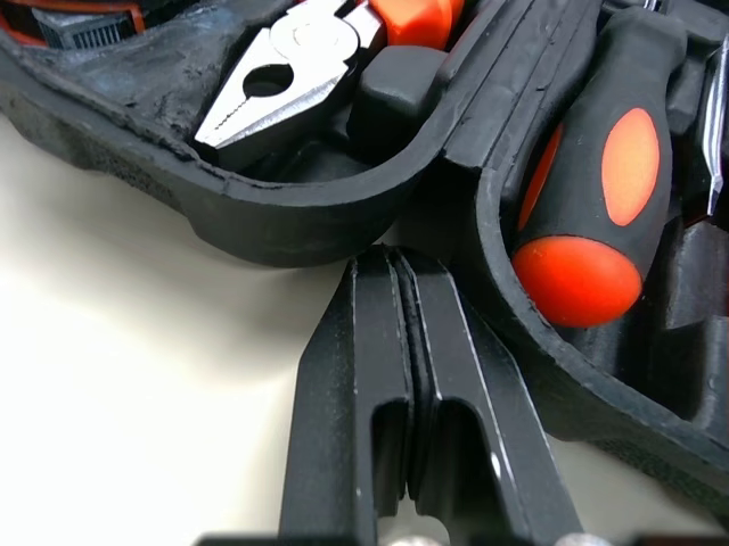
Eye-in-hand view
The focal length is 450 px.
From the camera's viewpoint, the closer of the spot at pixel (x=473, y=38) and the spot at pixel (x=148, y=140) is the spot at pixel (x=148, y=140).
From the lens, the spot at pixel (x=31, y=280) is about 94mm away.
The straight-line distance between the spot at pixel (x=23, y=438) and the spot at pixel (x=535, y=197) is 104mm.
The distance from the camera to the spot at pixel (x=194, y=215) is 81mm.
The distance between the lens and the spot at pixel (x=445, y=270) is 77mm.
